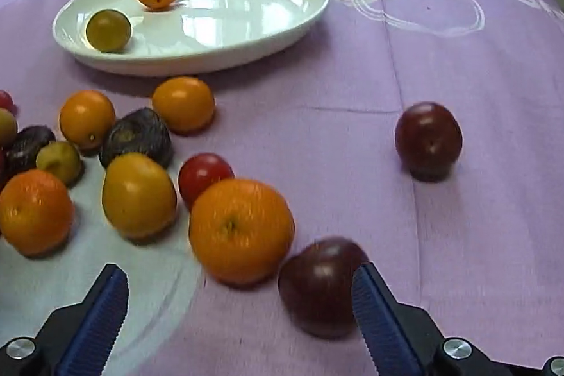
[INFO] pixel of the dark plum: (323,287)
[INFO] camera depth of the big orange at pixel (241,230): 6.1 inches
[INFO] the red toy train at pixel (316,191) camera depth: Not in this picture
